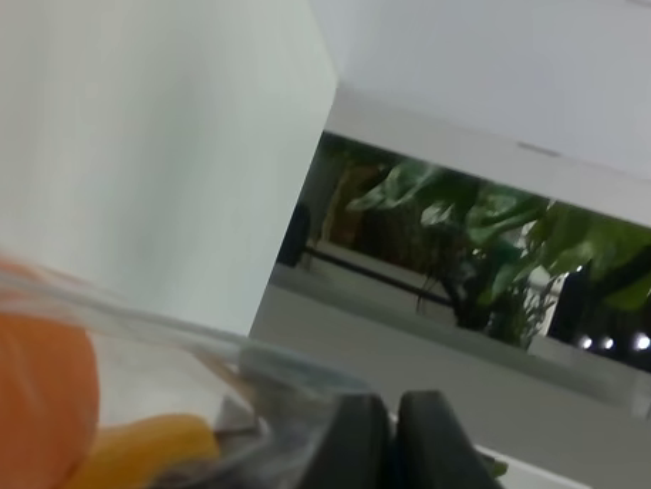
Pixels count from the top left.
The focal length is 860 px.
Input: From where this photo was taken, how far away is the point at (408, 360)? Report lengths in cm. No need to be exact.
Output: About 375 cm from the camera.
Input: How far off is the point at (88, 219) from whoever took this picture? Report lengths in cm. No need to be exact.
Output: 47 cm, roughly.
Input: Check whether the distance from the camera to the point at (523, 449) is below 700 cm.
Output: Yes.
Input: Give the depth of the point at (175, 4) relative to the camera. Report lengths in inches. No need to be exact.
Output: Depth: 19 in.
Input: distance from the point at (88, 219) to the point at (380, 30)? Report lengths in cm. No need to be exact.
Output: Approximately 38 cm.
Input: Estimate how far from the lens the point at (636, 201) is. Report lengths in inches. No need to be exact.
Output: Around 42 in.
